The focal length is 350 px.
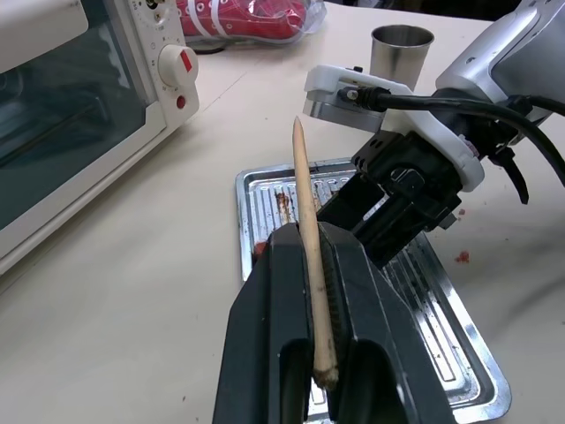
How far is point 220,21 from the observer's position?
0.490m

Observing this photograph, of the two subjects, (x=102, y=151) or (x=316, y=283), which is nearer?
(x=316, y=283)

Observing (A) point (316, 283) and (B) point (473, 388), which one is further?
(B) point (473, 388)

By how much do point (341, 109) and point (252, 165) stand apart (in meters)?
0.158

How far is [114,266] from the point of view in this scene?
26.1cm

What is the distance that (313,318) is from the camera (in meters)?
0.068

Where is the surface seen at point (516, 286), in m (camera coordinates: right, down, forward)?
(0.163, 0.050, 0.235)

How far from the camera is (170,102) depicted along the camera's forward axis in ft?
1.050

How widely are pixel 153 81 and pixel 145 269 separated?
6.26 inches

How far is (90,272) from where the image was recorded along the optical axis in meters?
0.259

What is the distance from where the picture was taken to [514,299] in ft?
0.748

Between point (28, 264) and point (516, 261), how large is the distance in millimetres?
367

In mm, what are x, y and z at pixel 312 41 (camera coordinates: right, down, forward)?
(51, -278, 550)

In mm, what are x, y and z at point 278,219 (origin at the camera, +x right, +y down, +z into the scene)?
(-1, 4, 280)

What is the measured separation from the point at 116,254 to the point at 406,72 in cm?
32.6

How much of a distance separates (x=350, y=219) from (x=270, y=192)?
9.6 cm

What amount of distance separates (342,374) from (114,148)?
27.5cm

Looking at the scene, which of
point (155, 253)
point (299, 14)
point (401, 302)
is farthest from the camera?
point (299, 14)

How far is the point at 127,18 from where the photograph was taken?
257mm

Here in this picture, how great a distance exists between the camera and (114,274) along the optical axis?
0.256 metres

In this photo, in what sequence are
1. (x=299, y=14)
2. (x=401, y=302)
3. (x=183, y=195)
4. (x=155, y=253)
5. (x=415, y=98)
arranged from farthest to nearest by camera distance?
(x=299, y=14), (x=183, y=195), (x=155, y=253), (x=415, y=98), (x=401, y=302)

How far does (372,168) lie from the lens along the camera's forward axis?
19.4 cm

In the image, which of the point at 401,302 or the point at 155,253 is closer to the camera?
the point at 401,302
